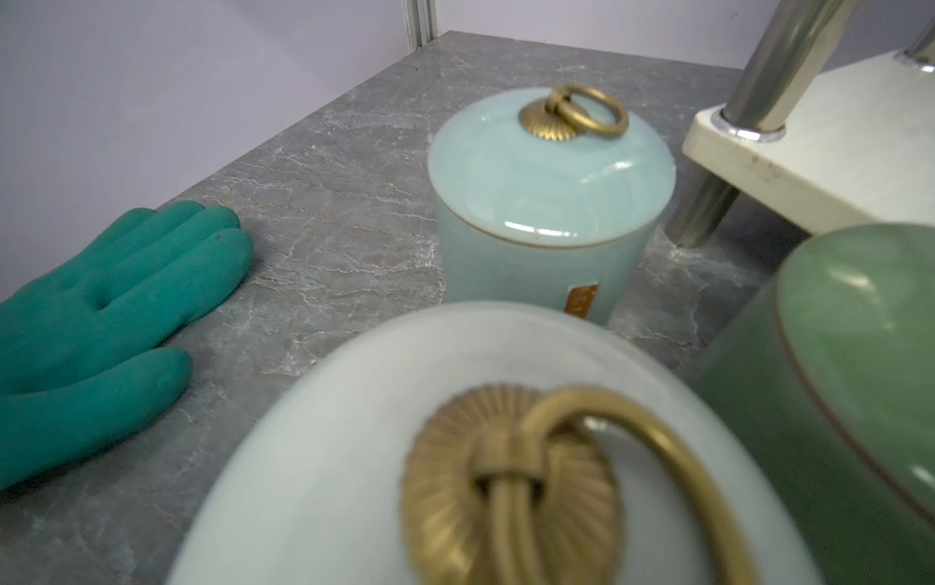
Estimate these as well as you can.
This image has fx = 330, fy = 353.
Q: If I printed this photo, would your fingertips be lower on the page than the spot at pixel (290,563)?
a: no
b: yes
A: a: no
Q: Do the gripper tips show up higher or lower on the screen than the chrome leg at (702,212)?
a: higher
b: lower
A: b: lower
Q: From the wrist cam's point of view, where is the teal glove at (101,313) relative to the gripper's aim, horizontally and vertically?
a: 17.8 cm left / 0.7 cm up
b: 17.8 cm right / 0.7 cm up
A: a: 17.8 cm left / 0.7 cm up
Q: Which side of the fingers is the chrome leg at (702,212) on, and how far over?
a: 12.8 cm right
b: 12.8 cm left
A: a: 12.8 cm right
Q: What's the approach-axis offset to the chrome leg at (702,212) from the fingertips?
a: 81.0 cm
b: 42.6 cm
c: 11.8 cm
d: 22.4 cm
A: c: 11.8 cm
